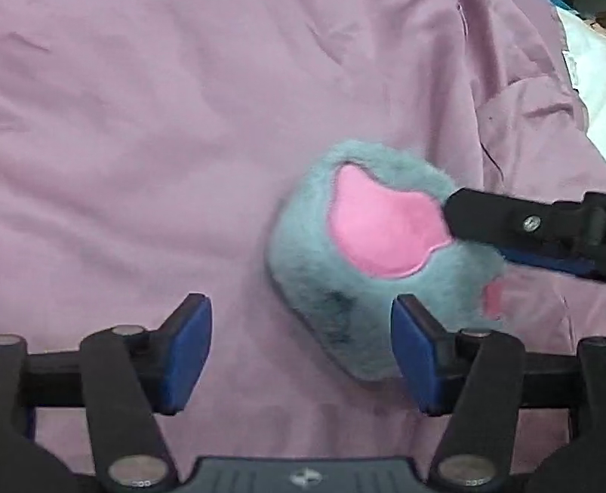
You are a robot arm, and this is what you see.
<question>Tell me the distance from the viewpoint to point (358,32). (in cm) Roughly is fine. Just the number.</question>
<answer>31</answer>
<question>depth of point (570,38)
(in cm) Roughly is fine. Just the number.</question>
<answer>45</answer>
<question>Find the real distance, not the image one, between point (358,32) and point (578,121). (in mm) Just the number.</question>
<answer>213</answer>
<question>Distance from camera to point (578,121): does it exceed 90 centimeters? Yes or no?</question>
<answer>No</answer>
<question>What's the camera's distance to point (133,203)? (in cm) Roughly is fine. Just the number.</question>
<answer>21</answer>
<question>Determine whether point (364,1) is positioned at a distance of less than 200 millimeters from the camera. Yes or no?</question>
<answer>No</answer>
